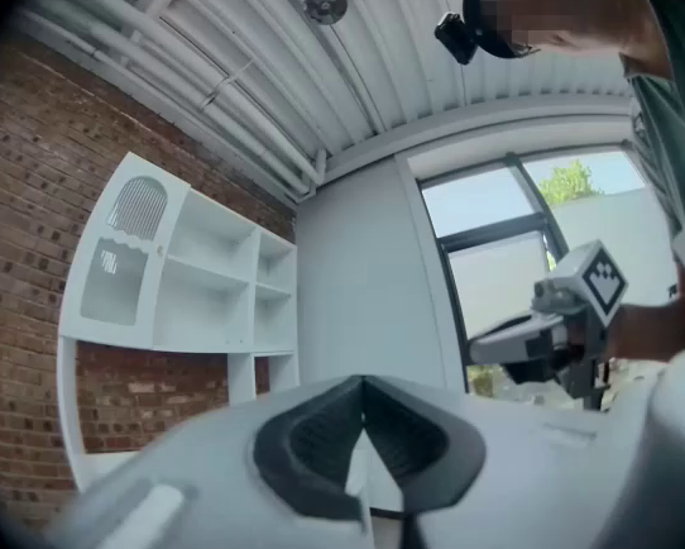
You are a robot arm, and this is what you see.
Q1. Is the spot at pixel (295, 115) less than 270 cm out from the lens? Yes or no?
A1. yes

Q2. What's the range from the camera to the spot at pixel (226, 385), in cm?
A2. The depth is 92 cm.

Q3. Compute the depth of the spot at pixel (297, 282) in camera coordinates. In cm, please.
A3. Maybe 161 cm.

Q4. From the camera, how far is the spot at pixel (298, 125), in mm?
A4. Close to 1378 mm.

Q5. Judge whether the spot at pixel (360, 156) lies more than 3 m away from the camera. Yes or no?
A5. no

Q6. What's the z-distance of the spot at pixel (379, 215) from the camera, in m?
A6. It's roughly 1.39 m from the lens.

